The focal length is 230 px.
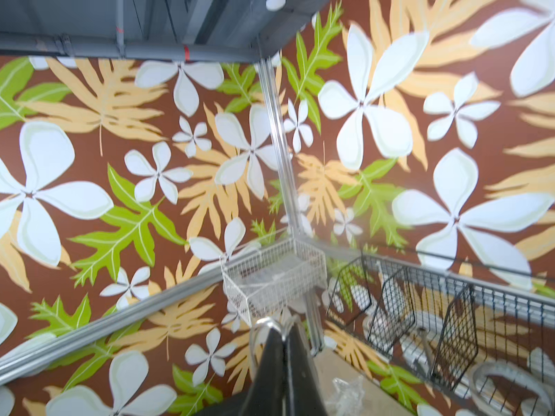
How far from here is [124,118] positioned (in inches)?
21.41

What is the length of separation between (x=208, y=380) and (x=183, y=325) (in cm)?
18.8

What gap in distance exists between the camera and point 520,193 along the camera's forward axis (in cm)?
32.6

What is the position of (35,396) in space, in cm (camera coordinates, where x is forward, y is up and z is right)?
(48.5, -35.8, -49.3)

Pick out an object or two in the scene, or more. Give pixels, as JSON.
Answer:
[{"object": "string lights", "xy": [266, 324]}]

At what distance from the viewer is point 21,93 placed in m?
0.453

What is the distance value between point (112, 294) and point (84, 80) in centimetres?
44.3

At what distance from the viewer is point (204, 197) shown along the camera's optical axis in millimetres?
651

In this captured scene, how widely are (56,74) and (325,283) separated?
84.0 centimetres

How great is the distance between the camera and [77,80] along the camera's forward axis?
0.497 meters

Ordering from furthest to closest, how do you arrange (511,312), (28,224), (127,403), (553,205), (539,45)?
(127,403), (28,224), (511,312), (553,205), (539,45)

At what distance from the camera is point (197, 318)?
0.660 metres

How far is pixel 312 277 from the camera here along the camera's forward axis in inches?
26.09

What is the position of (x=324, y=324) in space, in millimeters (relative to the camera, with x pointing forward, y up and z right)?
(858, -400, 172)

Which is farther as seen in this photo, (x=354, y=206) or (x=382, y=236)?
(x=354, y=206)

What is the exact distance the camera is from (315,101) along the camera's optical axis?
600 mm

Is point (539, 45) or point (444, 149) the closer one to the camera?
point (539, 45)

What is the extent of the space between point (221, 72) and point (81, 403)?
0.824 metres
